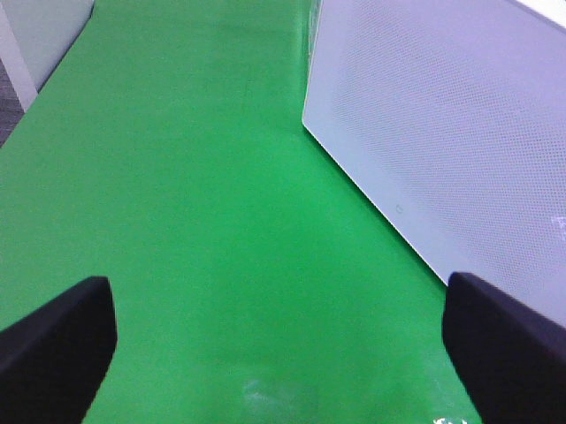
- Which one is more in the foreground, the point at (228,343) or the point at (339,238)?
- The point at (228,343).
- Which is the more distant of the point at (513,19) and the point at (85,151)?
- The point at (85,151).
- which is nearer, the point at (243,18) or the point at (366,60)
- The point at (366,60).
